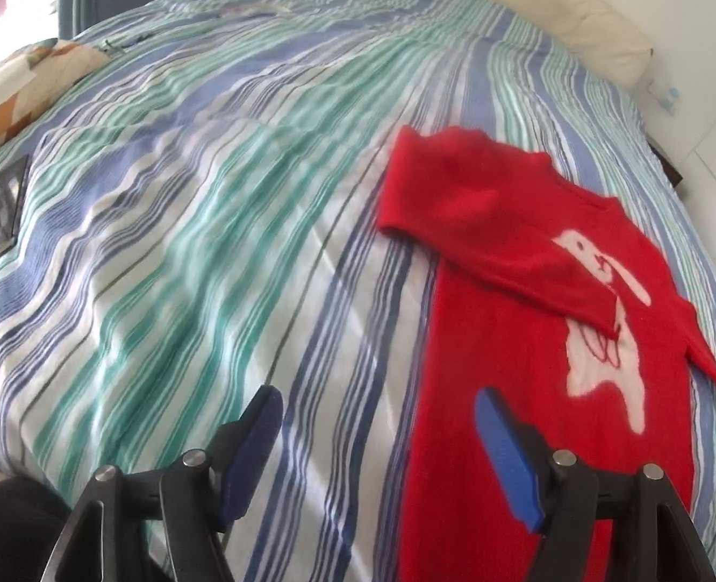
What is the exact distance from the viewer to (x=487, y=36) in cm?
89.4

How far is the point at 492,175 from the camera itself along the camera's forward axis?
0.307m

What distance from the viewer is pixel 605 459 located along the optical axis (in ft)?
0.551

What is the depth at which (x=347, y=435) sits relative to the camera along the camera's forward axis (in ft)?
0.513

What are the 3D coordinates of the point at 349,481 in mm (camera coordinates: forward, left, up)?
(143, 5, -93)

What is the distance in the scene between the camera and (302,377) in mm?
168

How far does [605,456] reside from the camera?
0.170 metres

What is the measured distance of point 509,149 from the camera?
0.350m

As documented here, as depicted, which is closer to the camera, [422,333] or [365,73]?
[422,333]

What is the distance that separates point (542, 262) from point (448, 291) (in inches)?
3.94

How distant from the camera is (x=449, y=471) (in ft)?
0.507

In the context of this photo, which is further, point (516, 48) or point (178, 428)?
point (516, 48)

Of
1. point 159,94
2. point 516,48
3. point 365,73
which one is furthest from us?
point 516,48

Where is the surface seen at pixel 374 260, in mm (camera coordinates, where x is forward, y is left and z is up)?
(222, -11, 21)

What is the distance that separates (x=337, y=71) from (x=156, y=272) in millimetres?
362

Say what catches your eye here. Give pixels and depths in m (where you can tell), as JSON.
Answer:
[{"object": "patterned cushion", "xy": [21, 78]}, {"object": "striped bed", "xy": [194, 243], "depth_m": 0.197}, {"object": "red sweater", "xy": [515, 379], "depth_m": 0.194}]

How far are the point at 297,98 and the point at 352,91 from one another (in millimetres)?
77

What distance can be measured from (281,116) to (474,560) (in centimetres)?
38.4
